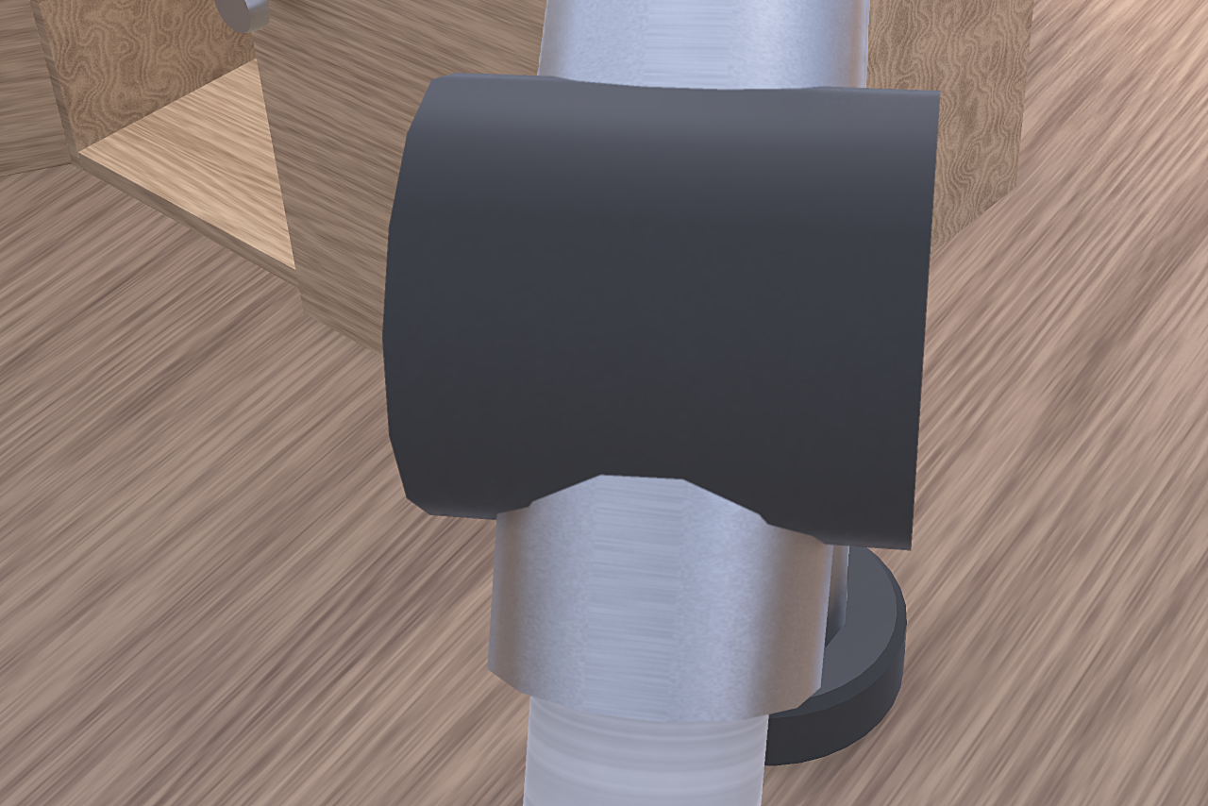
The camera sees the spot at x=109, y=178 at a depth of 43 in.
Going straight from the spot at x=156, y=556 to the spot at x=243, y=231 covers 9 in.
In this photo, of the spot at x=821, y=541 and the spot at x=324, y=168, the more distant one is the spot at x=324, y=168.
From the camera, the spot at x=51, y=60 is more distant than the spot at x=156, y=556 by 8 in.
